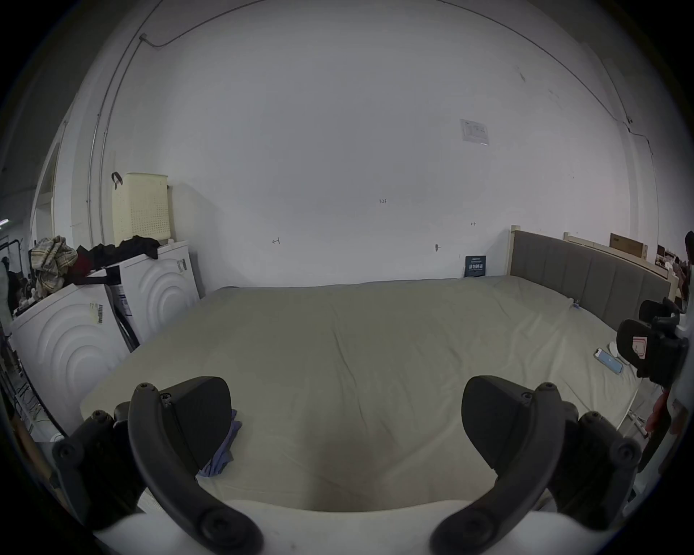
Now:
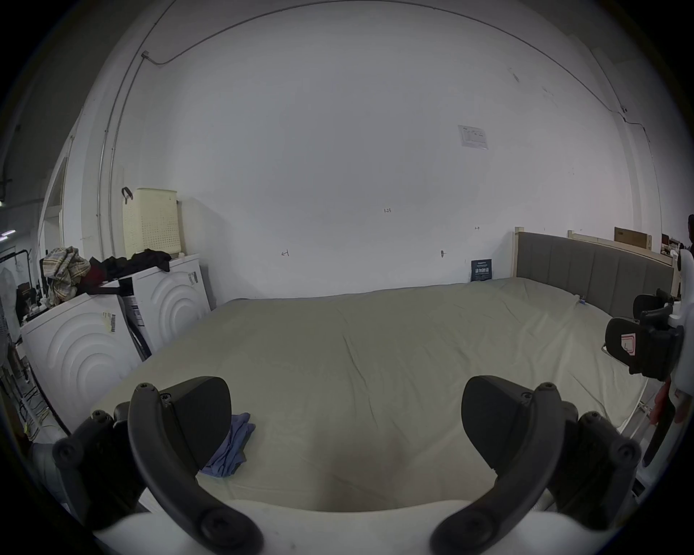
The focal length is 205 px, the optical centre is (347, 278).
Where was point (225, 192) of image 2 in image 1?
[216, 177]
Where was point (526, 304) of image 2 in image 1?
[519, 304]
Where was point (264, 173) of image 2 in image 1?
[258, 159]
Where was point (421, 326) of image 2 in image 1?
[413, 321]
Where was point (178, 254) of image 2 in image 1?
[167, 241]
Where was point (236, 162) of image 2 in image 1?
[230, 147]
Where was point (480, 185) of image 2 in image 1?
[478, 181]
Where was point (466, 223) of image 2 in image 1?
[462, 218]
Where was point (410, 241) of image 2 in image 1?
[404, 234]
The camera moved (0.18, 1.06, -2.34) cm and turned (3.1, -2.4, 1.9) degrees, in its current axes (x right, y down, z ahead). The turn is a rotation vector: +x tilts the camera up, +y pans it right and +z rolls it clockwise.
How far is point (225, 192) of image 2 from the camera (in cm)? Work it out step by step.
In image 1: (216, 177)
Lens distortion: too large to triangulate
Estimated depth: about 114.4 cm
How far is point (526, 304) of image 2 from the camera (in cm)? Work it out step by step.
In image 1: (519, 304)
Lens distortion: too large to triangulate
Estimated depth: about 70.4 cm
